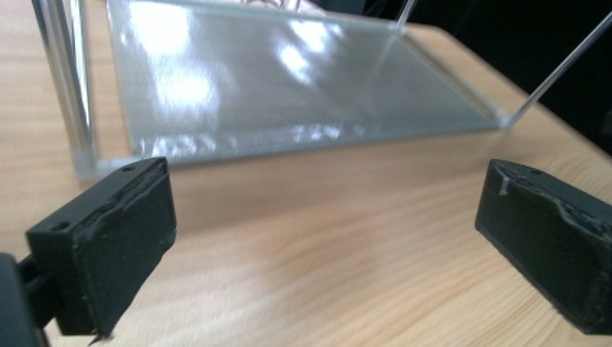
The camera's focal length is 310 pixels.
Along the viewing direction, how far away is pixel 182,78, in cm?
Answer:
Around 27.9cm.
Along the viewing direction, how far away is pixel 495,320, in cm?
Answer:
Around 21.1cm.
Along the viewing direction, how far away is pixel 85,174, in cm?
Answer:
Around 19.0cm.
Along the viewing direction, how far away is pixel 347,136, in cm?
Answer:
Around 29.5cm.
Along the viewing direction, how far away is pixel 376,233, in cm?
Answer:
Around 22.9cm.
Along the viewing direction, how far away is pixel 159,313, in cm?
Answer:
Around 15.4cm.
